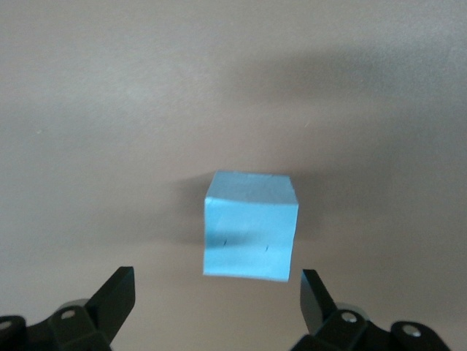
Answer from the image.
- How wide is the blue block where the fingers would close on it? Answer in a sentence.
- The width across the blue block works out to 0.058 m.
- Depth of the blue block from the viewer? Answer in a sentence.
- From where the picture was taken, the blue block is about 0.179 m away.
